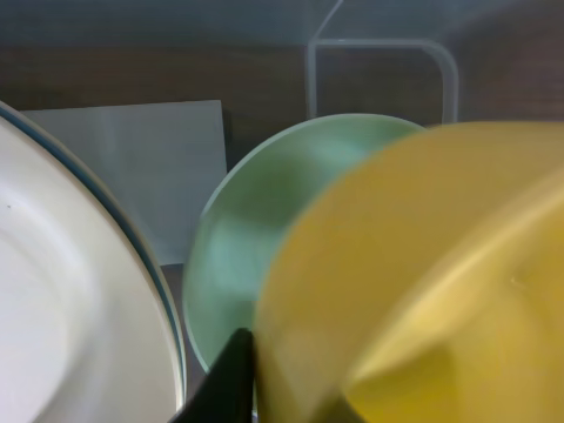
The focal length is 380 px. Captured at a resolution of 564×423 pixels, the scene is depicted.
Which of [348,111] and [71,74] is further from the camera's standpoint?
[348,111]

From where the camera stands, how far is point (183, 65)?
0.534 ft

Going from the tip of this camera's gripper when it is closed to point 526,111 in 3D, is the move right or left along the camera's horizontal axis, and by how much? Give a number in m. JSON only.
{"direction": "right", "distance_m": 0.136}

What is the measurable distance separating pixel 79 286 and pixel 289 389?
0.109 meters

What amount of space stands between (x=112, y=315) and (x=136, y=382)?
0.026 m

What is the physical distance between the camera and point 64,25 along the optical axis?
150 millimetres

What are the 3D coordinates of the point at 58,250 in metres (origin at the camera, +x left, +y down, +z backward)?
(0.082, 0.014, -0.137)

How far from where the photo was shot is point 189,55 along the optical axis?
0.163m

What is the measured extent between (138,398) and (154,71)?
0.426 ft

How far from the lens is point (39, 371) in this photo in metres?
0.149

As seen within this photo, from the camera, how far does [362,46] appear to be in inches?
7.07

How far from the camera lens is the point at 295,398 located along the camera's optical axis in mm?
63

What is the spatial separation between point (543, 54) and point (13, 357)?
0.944 feet

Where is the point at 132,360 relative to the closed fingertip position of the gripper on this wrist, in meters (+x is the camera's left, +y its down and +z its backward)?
(0.051, 0.021, -0.043)

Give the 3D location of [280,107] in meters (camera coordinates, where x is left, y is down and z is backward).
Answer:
(0.001, -0.048, -0.175)

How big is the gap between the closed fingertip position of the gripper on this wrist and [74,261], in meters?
0.086

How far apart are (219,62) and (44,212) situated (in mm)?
93

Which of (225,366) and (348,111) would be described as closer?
(225,366)

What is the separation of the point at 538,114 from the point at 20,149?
0.785 ft

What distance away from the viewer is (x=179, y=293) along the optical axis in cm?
17.7

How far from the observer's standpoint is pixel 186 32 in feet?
0.528

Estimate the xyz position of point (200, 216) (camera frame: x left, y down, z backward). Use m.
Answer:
(0.037, 0.002, -0.173)

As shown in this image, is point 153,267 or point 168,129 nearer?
point 153,267

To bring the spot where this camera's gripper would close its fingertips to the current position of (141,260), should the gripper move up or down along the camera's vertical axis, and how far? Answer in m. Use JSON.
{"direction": "up", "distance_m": 0.020}

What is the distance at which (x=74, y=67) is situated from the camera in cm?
15.3

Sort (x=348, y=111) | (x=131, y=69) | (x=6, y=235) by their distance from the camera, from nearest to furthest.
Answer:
(x=6, y=235)
(x=131, y=69)
(x=348, y=111)

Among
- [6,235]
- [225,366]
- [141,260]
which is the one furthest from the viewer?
[6,235]
